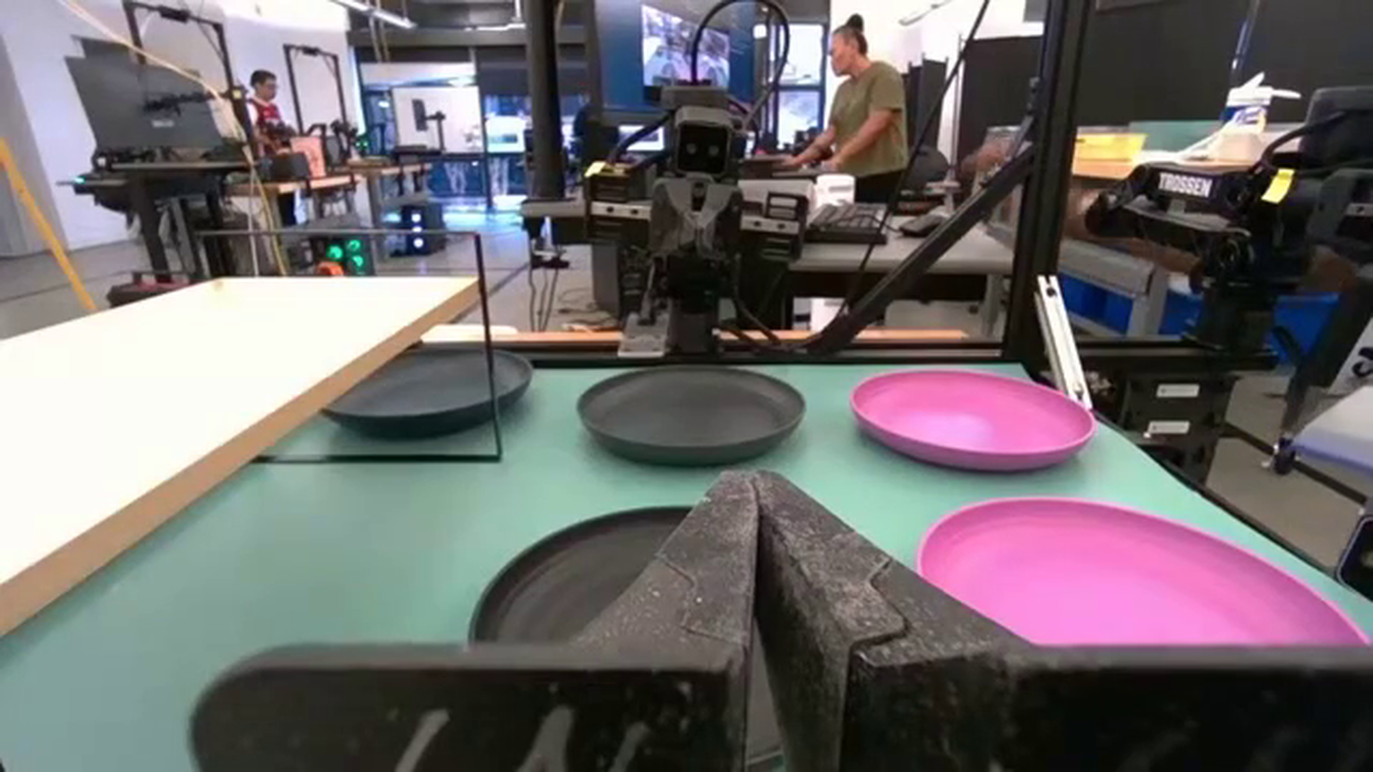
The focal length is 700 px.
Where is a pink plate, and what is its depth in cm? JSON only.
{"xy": [970, 419], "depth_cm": 60.5}
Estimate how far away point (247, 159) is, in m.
3.822
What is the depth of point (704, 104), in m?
0.601
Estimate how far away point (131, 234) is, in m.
3.854
